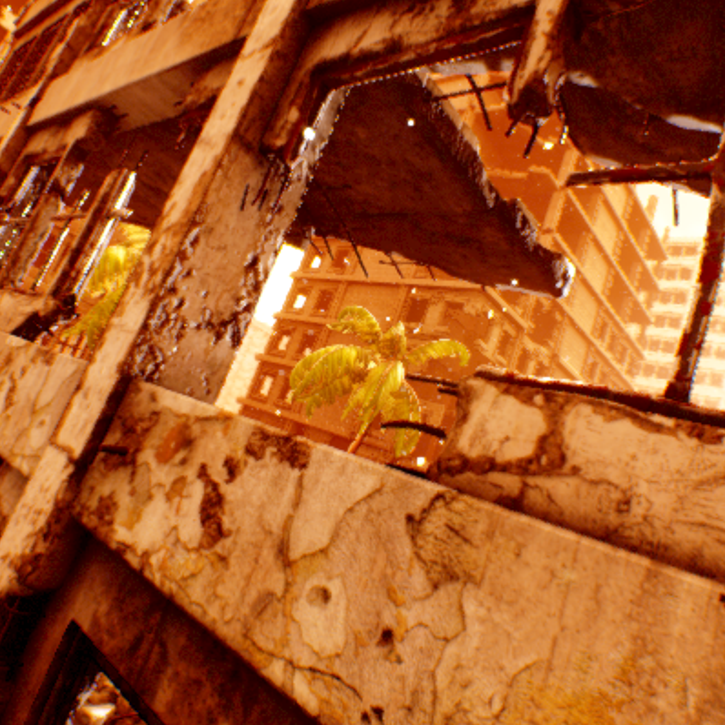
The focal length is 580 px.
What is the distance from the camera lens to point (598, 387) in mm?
1658

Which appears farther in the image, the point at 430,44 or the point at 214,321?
the point at 214,321

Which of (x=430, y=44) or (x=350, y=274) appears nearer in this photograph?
(x=430, y=44)

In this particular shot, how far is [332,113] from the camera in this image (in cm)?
357

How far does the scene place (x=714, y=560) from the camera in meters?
1.30

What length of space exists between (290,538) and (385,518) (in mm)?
367

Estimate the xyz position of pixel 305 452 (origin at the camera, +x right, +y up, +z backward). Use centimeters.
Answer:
(-20, -30, -201)

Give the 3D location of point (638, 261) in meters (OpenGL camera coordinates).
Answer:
(22.23, 8.36, -46.83)

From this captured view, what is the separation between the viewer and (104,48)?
6342 mm

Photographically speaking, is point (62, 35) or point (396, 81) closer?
point (396, 81)

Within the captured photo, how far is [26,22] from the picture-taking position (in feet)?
33.4

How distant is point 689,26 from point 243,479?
3061mm

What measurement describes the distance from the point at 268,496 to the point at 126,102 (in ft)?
15.1

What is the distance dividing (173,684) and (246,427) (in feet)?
3.03

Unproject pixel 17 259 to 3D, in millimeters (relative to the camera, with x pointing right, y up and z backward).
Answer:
(-3235, 983, -5337)

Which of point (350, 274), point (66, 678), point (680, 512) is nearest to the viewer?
point (680, 512)

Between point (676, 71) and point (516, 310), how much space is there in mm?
31055

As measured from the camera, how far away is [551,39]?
215cm

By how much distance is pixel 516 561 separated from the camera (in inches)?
57.5

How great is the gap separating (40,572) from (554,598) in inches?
93.3

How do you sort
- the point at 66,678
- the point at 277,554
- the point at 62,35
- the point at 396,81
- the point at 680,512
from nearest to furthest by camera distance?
the point at 680,512 → the point at 277,554 → the point at 66,678 → the point at 396,81 → the point at 62,35

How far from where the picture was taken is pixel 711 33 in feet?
9.31

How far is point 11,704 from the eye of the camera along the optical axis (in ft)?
8.93
